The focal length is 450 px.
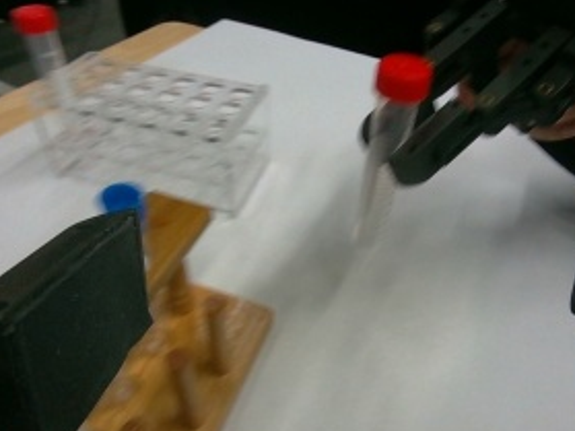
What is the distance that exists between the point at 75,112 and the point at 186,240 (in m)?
0.173

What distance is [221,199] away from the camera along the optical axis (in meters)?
0.344

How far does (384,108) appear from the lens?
0.172 m

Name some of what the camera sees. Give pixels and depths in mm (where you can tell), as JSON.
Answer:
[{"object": "wooden rack", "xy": [190, 343]}, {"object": "red-capped tube", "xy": [390, 135], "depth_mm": 180}]

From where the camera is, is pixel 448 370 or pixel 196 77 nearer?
pixel 448 370

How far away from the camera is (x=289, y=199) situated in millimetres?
360

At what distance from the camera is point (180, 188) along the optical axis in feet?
1.154

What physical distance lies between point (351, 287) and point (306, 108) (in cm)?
23.3

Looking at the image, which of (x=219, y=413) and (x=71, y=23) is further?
(x=71, y=23)

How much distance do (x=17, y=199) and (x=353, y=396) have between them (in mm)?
286

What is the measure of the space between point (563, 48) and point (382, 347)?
0.182 meters

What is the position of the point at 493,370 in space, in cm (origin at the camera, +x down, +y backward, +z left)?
(9.0, -25.4, -12.1)

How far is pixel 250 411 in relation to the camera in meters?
0.236

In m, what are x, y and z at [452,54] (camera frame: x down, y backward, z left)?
(-0.074, -0.200, -0.076)

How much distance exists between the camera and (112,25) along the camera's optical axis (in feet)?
6.933

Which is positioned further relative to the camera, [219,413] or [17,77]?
[17,77]

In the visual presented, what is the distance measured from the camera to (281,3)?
114.2cm

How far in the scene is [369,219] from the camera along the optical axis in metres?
0.217
